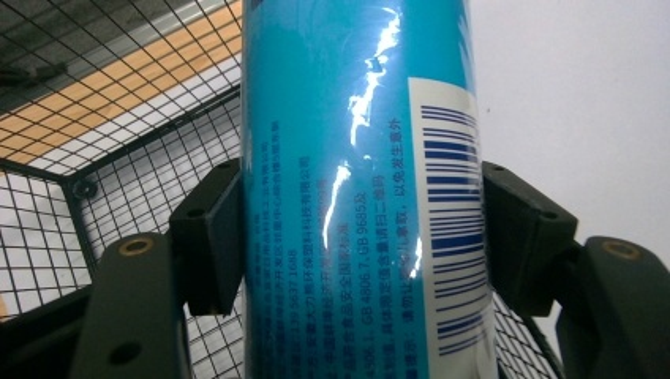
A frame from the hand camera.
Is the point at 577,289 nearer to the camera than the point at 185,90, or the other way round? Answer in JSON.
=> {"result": "point at 577,289"}
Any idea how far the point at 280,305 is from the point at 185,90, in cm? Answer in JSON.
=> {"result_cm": 22.5}
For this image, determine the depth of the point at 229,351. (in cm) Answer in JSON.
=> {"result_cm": 22.2}
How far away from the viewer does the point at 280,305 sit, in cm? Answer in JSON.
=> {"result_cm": 7.1}
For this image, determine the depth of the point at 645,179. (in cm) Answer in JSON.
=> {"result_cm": 22.2}
